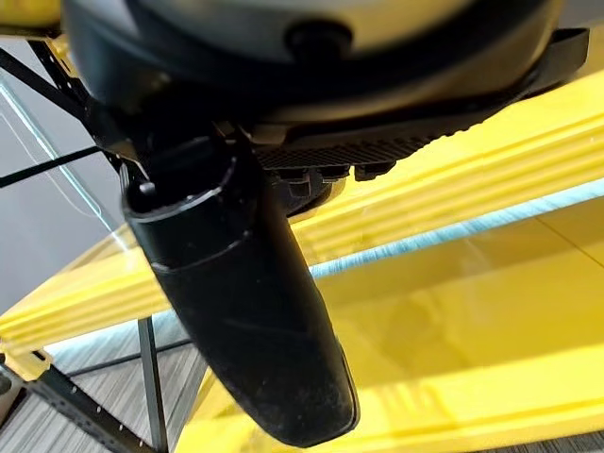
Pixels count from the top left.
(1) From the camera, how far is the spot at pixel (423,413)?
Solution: 431 mm
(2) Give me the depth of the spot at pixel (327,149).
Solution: 66 mm
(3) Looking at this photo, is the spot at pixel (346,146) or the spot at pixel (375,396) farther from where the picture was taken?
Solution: The spot at pixel (375,396)
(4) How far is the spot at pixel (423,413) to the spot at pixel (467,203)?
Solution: 372 mm
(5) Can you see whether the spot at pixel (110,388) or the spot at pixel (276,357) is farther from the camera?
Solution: The spot at pixel (110,388)
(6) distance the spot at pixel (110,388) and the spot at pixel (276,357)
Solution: 1311 mm
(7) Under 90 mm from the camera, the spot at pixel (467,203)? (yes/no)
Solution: No
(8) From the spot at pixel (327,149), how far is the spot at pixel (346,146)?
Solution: 5 mm
